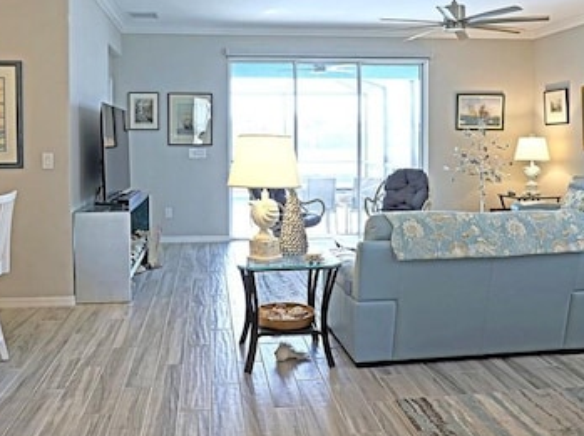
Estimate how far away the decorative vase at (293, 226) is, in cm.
353.3
